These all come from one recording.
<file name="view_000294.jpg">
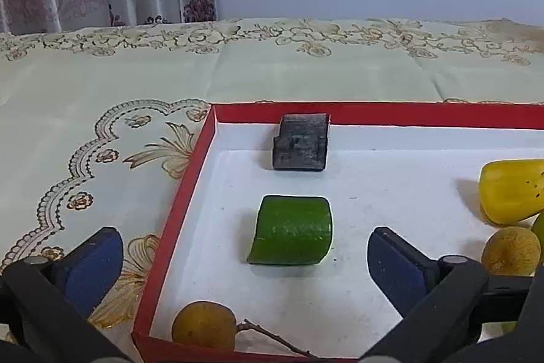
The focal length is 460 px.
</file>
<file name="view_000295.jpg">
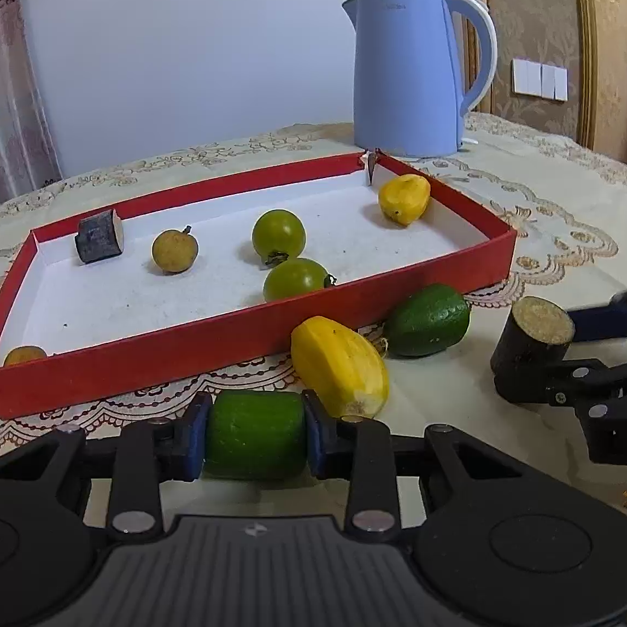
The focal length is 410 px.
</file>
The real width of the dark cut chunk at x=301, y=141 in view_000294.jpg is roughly 3.3 centimetres.
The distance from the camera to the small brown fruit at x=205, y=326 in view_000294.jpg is 16.6 centimetres.
